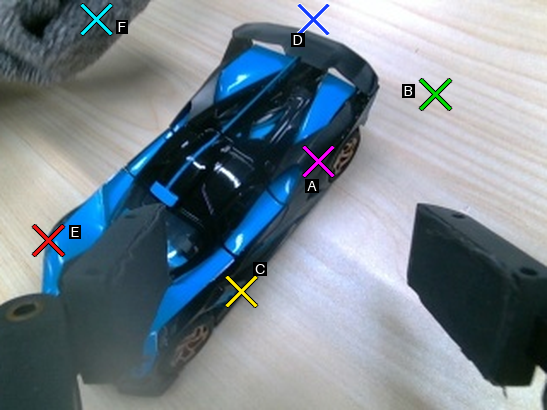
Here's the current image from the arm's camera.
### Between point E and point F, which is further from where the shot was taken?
point F

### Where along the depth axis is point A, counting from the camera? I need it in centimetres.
13.3cm

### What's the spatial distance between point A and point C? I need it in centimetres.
5.4cm

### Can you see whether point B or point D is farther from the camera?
point D

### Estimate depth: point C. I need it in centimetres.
13.3cm

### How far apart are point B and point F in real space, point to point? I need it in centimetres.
15.0cm

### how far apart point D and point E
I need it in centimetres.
16.9cm

